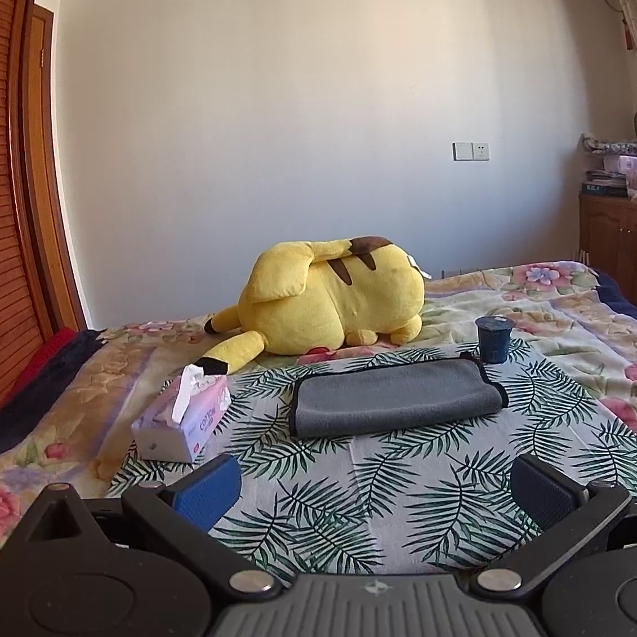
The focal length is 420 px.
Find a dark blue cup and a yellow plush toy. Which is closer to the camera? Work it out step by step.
Dark blue cup: at (493, 340), depth ~ 66.3 cm
Yellow plush toy: at (330, 303), depth ~ 80.0 cm
Depths: 66.3 < 80.0
Closer to the camera: dark blue cup
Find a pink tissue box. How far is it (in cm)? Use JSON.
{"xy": [190, 418], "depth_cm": 48.2}
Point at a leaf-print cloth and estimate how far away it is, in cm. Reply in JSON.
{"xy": [374, 494], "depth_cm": 41.9}
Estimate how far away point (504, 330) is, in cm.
65.3
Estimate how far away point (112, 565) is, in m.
0.06
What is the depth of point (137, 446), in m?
0.51
